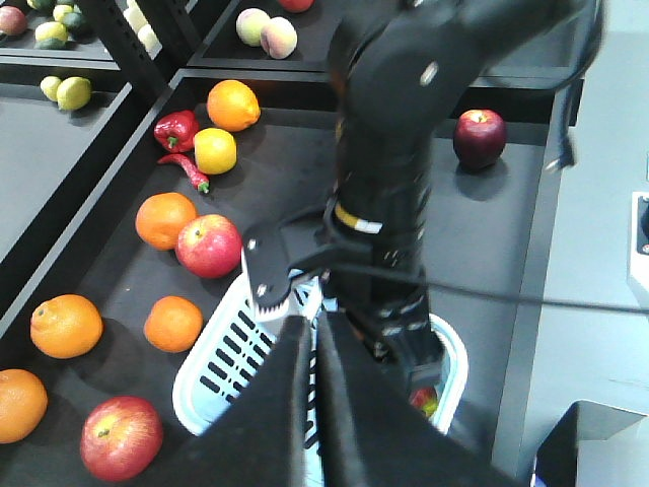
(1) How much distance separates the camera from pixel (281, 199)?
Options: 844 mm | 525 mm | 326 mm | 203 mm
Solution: 844 mm
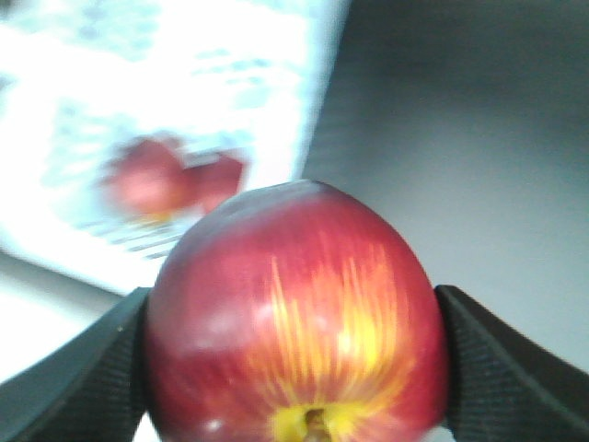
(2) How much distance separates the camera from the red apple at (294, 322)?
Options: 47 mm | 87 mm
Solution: 87 mm
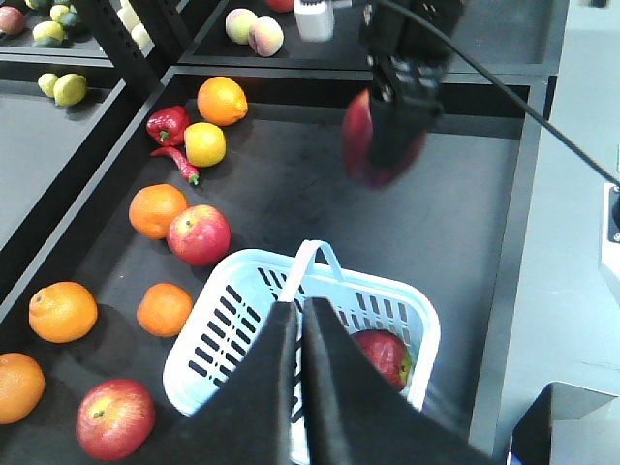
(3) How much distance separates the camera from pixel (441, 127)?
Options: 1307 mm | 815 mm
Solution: 815 mm
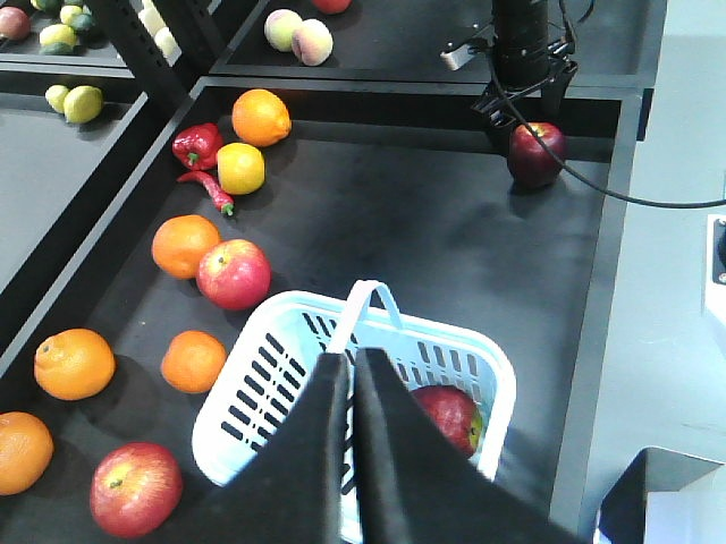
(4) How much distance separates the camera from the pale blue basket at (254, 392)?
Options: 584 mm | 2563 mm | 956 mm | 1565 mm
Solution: 584 mm
